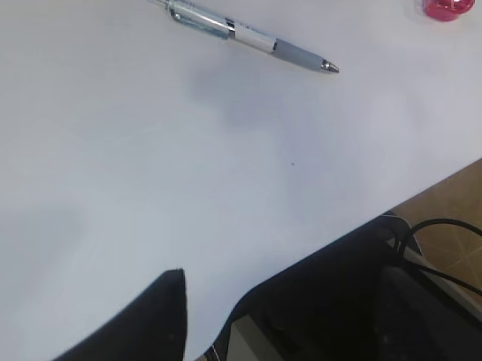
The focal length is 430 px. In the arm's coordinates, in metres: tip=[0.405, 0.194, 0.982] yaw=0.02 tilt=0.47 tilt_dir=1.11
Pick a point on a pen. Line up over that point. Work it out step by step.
Pen: pixel (190, 14)
Where the gripper would land: (215, 240)
Gap right in the picture ≈ -0.022 m
Gap up in the picture ≈ 0.166 m
Picture right, in the arm's axes = (cos(yaw), sin(yaw)) = (cos(0.02), sin(0.02)) = (1.000, 0.020)
Picture up, in the arm's axes = (-sin(yaw), cos(yaw)) = (-0.020, 1.000)
Move = gap right × picture right + gap up × picture up = -0.022 × (1.000, 0.020) + 0.166 × (-0.020, 1.000) = (-0.025, 0.166) m
New position = tip + move = (0.405, 0.194) + (-0.025, 0.166) = (0.380, 0.360) m
Length of the move = √((-0.025)² + 0.166²) = 0.168 m
Lined up before moving (within 0.02 m)? 0.168 ≥ 0.02, so no
